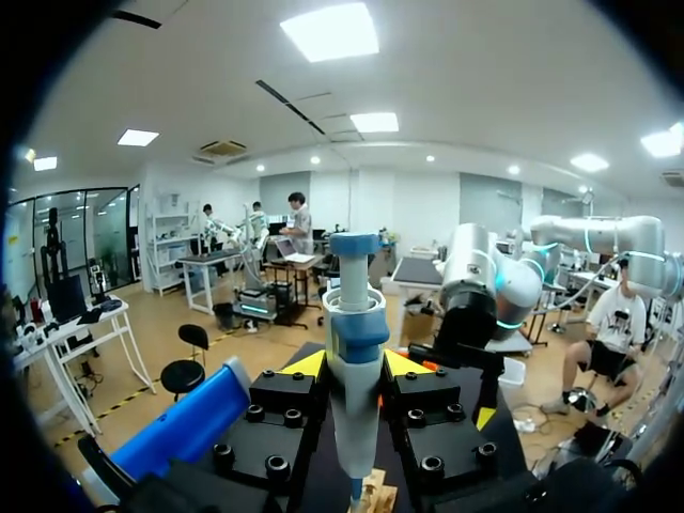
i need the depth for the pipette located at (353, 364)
0.08 meters
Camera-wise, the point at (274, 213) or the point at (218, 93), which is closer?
the point at (218, 93)
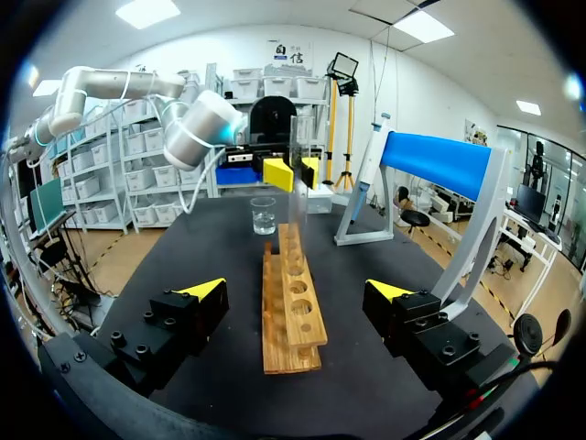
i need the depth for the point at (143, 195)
1.97 meters
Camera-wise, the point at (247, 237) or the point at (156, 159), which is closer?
the point at (247, 237)
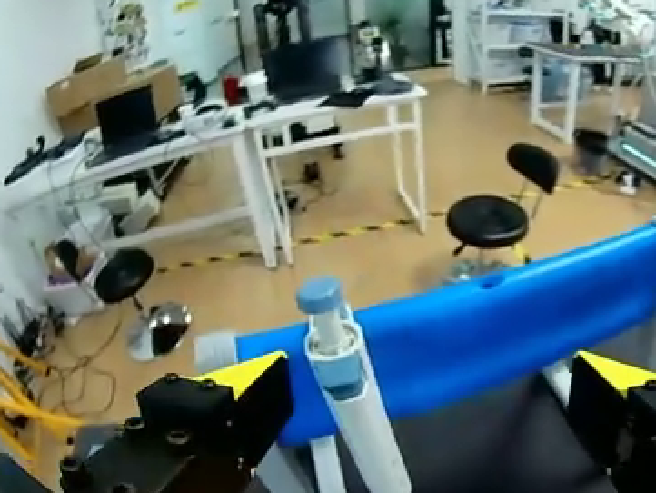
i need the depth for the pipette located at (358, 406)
0.15 meters
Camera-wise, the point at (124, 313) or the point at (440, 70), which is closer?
the point at (124, 313)
